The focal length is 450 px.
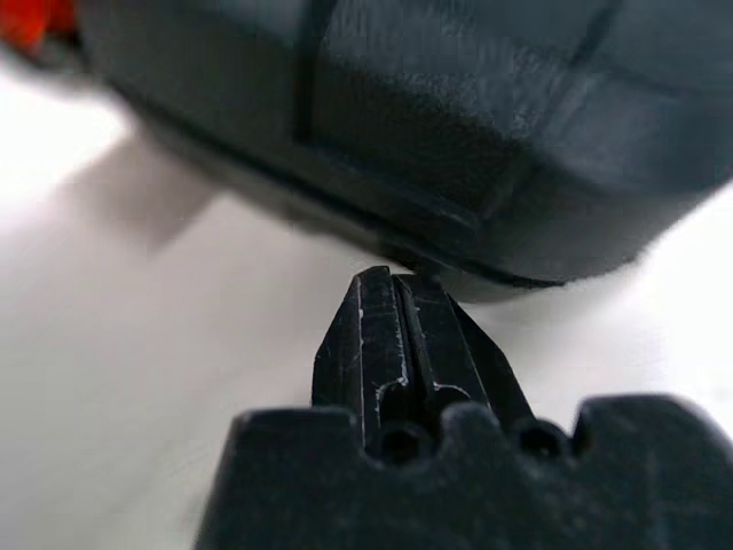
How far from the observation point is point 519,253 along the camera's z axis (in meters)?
0.082

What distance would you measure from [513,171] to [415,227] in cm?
2.5

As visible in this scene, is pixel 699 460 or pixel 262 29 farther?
pixel 262 29

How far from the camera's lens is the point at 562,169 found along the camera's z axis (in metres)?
0.069

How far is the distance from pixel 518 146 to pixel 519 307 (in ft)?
0.159

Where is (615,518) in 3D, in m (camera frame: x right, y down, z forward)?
(0.024, 0.024, 0.043)

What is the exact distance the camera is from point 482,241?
0.084 metres

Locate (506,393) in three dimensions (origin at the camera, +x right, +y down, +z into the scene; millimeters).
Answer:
(21, 18, 67)

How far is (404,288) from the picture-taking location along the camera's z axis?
0.324 ft

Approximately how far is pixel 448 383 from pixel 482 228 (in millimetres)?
30

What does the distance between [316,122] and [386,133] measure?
0.52 inches

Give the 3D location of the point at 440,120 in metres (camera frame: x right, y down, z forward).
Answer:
(0.012, -0.023, 0.070)

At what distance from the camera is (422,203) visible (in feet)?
0.266

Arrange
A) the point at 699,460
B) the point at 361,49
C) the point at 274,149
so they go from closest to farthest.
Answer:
1. the point at 699,460
2. the point at 361,49
3. the point at 274,149

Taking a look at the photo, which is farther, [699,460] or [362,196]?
[362,196]

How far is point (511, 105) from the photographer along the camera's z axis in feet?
0.219

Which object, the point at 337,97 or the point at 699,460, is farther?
the point at 337,97

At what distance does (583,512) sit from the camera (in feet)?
0.147

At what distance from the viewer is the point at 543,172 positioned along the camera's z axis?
69 millimetres

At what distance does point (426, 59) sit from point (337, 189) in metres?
0.030

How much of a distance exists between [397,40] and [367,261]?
4.9 centimetres

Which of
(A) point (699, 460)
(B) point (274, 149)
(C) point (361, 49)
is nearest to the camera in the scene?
(A) point (699, 460)

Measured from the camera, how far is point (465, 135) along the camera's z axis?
7.0 cm
